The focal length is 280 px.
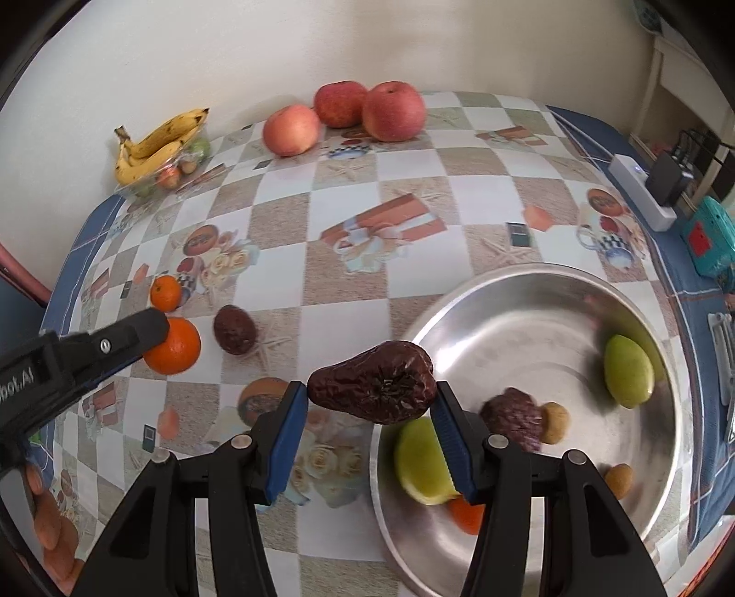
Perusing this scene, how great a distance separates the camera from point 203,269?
24.9 centimetres

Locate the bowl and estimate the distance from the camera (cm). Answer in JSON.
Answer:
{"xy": [528, 284], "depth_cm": 16.6}

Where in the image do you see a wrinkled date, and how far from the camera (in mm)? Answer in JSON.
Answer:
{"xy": [373, 388], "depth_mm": 101}

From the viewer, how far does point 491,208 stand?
0.220m

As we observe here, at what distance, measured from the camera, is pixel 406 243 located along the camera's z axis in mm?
220

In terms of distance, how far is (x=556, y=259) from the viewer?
197mm

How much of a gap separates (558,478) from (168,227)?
1.406 feet

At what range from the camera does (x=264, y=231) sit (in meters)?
0.252

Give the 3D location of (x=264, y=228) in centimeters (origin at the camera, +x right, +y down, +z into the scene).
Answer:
(-9.9, -8.4, 25.4)

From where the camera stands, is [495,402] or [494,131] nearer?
[495,402]

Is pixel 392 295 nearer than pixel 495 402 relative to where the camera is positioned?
No

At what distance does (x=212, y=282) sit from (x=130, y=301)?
143 millimetres

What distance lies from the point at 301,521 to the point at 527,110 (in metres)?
0.551

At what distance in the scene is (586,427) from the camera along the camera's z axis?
0.141 m

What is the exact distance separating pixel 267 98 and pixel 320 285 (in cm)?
39.1

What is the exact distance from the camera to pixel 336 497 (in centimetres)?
15.2

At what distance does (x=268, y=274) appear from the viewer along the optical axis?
23.1 centimetres

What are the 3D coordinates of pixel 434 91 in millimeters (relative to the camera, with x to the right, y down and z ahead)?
(108, -357, 334)

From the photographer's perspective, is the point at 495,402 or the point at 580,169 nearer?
the point at 495,402
